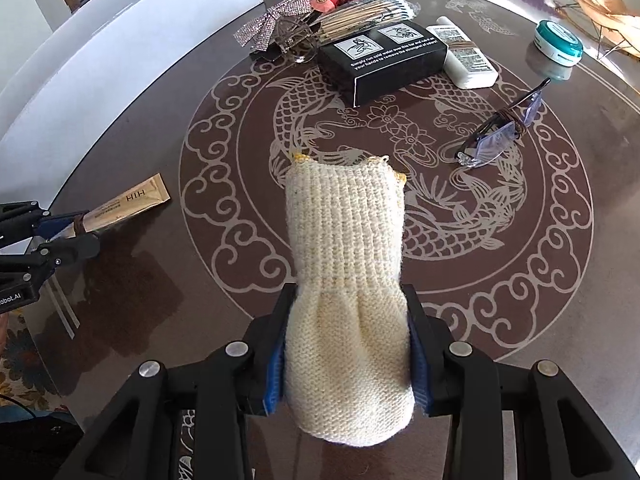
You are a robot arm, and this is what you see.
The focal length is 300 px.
In the real world, how wide is the cream knitted glove located at (345, 252)?
Answer: 0.037 m.
How far is the teal round tin located at (559, 38) from where the picture was taken?
Answer: 0.258 m.
Estimate, in the real 3D scene, the distance from the teal round tin located at (559, 38) to the cream knitted glove located at (345, 252).
Answer: 0.395 m.
Range to the cream knitted glove located at (345, 252)?
Answer: 0.102 m.
